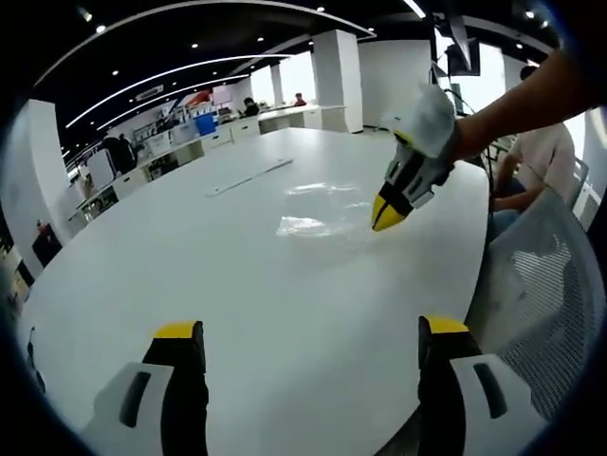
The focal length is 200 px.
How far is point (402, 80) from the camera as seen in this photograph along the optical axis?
292.2 centimetres

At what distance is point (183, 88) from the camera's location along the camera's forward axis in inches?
166.40

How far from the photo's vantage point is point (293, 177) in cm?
52.2

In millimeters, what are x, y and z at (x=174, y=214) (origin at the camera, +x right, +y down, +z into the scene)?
(-355, -29, 443)

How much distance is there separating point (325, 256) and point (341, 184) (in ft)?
0.760

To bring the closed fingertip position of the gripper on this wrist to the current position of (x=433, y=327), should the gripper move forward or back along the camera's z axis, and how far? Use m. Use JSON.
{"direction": "back", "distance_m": 0.046}

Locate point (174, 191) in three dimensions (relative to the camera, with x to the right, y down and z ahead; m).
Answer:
(-0.474, -0.118, 0.579)

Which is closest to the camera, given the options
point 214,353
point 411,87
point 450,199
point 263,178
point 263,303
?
point 214,353

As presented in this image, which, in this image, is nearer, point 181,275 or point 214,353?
point 214,353

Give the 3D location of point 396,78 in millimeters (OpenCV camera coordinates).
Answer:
(1824, -3018, 2976)

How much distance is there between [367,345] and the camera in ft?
0.566

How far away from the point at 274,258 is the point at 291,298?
7.6 cm

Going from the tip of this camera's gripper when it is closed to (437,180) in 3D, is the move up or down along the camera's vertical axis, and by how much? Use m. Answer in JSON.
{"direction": "up", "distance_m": 0.106}

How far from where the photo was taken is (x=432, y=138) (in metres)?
0.164

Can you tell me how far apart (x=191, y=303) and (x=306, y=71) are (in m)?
5.573

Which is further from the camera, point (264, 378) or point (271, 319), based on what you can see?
point (271, 319)

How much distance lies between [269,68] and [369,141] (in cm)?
597.5

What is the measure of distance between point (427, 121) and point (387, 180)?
4.65 inches

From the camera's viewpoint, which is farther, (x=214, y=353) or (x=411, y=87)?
(x=411, y=87)

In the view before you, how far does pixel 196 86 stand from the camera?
4.510 m

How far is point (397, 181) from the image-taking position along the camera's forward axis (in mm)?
252

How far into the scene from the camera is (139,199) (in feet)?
1.958

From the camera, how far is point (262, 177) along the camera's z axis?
54.9cm

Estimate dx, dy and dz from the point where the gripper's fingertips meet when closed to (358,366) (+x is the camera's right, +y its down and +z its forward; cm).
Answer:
(5.2, 8.8, 3.1)

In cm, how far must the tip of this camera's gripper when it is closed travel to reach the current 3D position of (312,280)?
12.9

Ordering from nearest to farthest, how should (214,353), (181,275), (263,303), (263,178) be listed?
(214,353) → (263,303) → (181,275) → (263,178)

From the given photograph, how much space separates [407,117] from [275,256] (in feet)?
0.831
